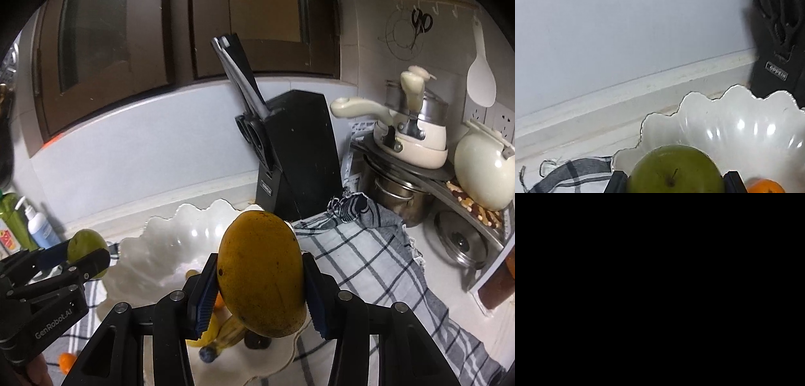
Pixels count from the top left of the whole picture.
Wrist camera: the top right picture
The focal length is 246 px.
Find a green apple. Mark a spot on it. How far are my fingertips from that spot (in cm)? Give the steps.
Where the fingertips would meet: pixel (674, 178), depth ≈ 13.1 cm
Green apple: pixel (676, 192), depth ≈ 10.0 cm
Ahead = object depth − fingertip depth = 10.0 − 13.1 = -3.1 cm
Right of the fingertips ≈ 0.1 cm
Down from the fingertips ≈ -0.2 cm
Distance = √(ahead² + right² + down²) = √((-3.1)² + 0.1² + (-0.2)²) = 3.1 cm
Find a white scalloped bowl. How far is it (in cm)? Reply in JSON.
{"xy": [757, 123], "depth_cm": 30.4}
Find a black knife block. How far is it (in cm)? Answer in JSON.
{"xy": [796, 44], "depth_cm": 29.6}
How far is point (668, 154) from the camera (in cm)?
11.2
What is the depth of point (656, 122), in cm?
27.6
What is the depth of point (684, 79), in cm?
37.3
